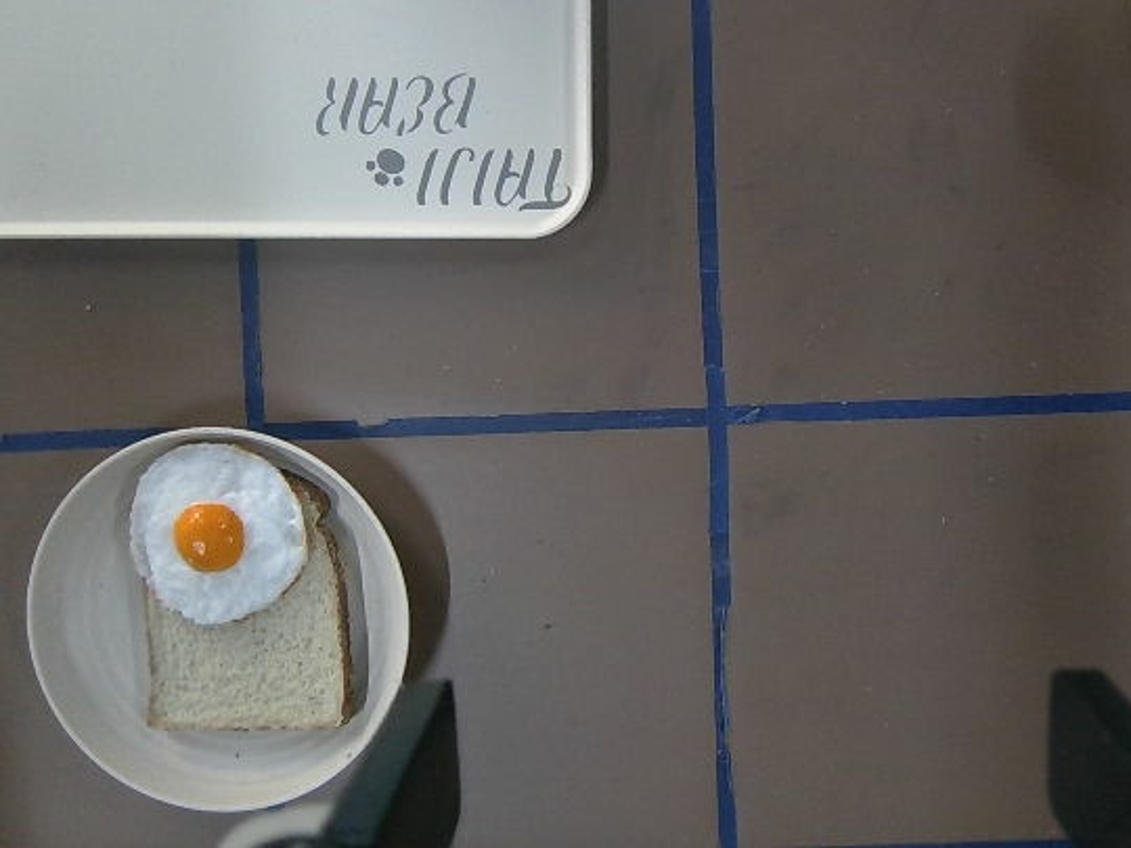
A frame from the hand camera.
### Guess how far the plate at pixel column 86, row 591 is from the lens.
Roughly 51.4 cm

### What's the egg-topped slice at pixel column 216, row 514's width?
Roughly 9.1 cm

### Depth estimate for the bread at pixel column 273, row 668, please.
Roughly 50.6 cm

